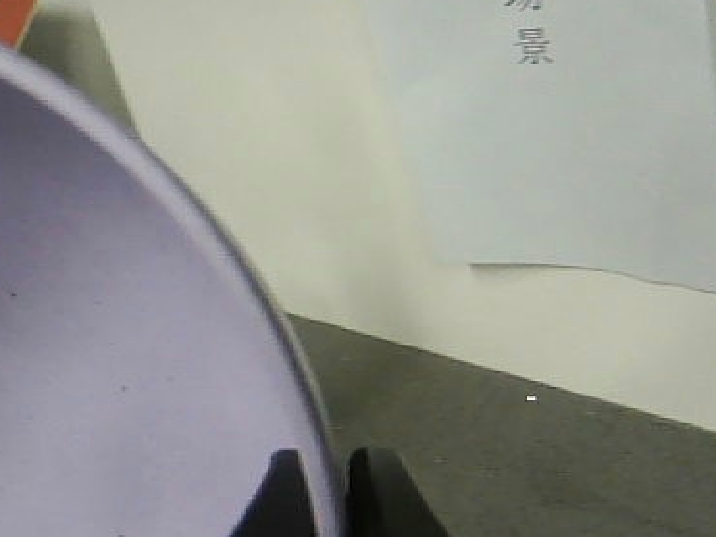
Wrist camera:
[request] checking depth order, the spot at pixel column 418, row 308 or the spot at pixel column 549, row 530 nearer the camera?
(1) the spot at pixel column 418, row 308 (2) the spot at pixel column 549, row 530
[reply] 2
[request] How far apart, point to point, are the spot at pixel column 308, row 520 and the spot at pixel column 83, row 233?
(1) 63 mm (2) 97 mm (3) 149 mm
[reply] 1
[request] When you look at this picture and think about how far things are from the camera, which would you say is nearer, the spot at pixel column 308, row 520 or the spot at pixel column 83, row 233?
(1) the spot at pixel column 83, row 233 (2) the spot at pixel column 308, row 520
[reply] 2
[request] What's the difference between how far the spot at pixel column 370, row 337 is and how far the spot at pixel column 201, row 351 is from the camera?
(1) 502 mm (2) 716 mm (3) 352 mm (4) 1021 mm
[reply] 2
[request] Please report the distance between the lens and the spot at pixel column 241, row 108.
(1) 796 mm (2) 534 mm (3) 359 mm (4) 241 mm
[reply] 1
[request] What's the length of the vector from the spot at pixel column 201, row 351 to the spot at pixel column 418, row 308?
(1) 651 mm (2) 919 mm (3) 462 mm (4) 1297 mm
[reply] 1
